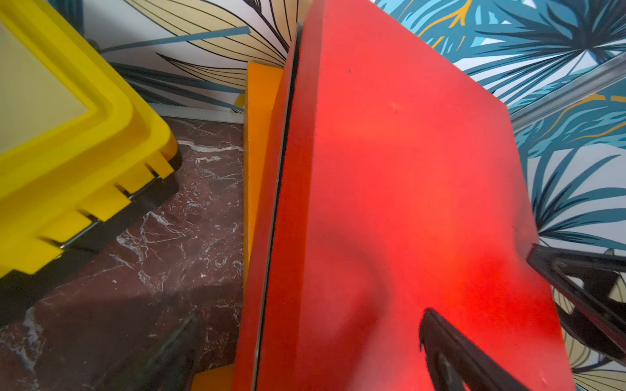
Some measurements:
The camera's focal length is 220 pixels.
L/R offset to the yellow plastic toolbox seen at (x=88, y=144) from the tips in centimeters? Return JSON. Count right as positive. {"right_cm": -15.9}
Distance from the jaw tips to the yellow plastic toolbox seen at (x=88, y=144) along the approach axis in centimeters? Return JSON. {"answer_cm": 9.1}
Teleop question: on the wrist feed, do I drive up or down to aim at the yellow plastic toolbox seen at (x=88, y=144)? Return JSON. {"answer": "up"}
